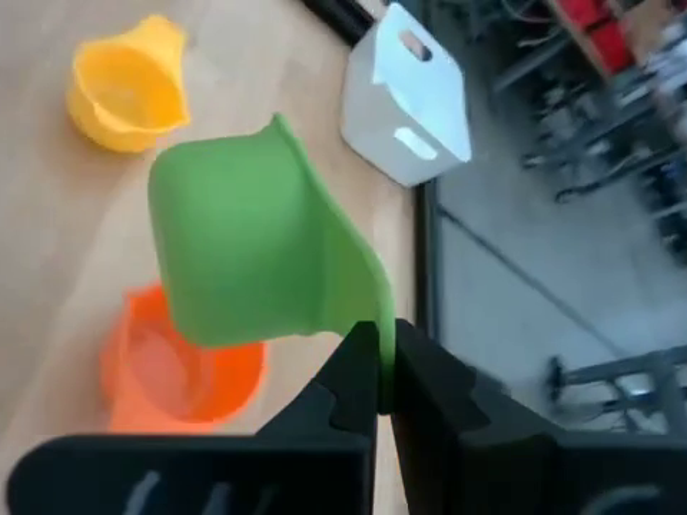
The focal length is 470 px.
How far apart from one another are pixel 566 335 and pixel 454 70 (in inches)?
104.87

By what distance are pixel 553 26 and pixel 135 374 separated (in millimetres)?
3809

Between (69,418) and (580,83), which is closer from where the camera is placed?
(69,418)

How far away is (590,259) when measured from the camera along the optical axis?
145.73 inches

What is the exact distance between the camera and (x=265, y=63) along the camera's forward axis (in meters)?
0.470

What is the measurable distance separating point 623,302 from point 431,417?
444.1 cm

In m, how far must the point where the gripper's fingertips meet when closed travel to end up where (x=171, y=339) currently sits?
0.213

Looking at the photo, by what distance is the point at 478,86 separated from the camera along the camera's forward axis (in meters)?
3.598

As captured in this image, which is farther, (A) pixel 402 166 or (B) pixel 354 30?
(B) pixel 354 30

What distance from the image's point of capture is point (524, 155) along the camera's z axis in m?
3.673

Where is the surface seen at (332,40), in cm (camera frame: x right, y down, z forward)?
(-1.4, -27.3, 58.2)

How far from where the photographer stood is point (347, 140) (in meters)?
0.513

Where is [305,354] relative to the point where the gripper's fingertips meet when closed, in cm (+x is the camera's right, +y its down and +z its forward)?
(-3.7, 5.6, 25.2)

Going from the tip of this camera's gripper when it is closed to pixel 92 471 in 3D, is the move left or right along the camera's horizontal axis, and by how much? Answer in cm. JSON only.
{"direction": "left", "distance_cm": 2.7}

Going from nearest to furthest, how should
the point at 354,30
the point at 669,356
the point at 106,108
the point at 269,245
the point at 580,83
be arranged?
1. the point at 269,245
2. the point at 106,108
3. the point at 354,30
4. the point at 669,356
5. the point at 580,83

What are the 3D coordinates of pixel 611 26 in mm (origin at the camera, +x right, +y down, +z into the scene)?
(1762, -1521, 3086)

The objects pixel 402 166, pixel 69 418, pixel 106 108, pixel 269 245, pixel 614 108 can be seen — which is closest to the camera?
pixel 269 245

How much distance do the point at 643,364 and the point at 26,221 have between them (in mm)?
2630

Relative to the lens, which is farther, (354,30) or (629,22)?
(629,22)

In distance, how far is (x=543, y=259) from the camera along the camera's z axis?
3086 millimetres

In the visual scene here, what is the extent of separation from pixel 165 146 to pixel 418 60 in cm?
39.2

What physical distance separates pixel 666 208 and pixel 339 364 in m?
6.339

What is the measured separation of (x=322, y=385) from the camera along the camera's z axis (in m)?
0.072

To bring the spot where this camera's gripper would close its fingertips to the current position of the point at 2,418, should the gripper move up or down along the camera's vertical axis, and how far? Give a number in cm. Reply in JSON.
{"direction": "down", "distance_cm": 5.9}

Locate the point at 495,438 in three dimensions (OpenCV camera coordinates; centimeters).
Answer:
(1.9, 2.2, 5.7)

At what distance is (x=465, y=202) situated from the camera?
8.748ft

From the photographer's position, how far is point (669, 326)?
4.412 meters
